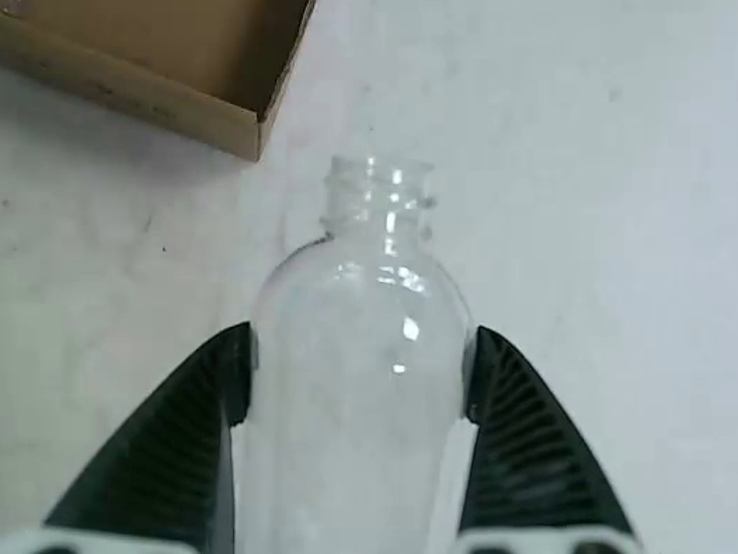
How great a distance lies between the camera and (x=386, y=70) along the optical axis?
0.291 m

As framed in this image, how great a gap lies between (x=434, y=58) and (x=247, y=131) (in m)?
0.109

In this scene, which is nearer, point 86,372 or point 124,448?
point 124,448

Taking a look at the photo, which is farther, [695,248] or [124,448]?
[695,248]

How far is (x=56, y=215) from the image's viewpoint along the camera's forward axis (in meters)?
0.259

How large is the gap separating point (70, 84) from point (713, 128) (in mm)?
298

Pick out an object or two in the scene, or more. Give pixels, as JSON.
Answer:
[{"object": "open-necked bottle", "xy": [362, 284]}]

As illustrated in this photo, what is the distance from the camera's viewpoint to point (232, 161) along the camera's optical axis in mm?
274

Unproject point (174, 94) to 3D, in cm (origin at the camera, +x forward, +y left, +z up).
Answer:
(22.1, 6.8, 6.4)

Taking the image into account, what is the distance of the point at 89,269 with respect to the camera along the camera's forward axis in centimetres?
25.9

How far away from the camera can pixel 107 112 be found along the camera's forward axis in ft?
0.876

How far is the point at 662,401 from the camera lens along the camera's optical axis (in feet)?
0.972

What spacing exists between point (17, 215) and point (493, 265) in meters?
0.203

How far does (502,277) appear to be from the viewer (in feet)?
0.951

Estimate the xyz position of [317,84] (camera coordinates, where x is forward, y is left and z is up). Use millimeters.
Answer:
(284, 23, 86)

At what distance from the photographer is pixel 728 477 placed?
29.7 centimetres

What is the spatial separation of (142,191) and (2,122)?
2.43 inches

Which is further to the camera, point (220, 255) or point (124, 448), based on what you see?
point (220, 255)
